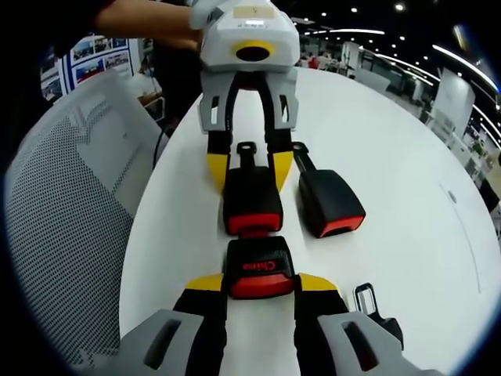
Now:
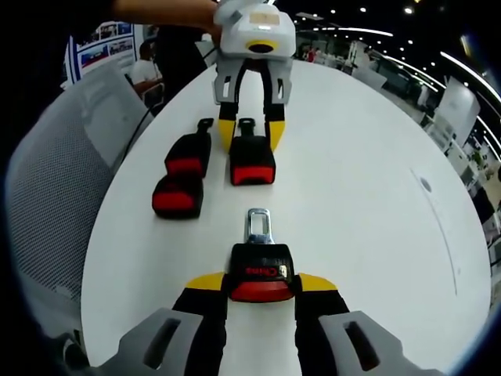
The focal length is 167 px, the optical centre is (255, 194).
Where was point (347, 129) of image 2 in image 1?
[385, 148]
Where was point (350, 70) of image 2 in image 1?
[345, 72]
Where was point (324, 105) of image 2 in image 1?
[354, 120]
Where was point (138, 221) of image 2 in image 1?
hidden
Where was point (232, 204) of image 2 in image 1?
[319, 262]
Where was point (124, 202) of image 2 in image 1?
[160, 269]
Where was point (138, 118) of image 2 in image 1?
[150, 140]
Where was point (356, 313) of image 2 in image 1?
on the gripper
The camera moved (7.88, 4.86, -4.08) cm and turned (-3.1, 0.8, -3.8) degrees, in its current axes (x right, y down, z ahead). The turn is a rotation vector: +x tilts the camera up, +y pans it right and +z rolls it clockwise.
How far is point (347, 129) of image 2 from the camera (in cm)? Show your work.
In image 1: (385, 148)
Lens distortion: too large to triangulate
Estimated depth ~ 31.3 cm
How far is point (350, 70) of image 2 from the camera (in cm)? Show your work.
In image 1: (345, 72)
Lens distortion: too large to triangulate
Estimated depth ~ 344.1 cm
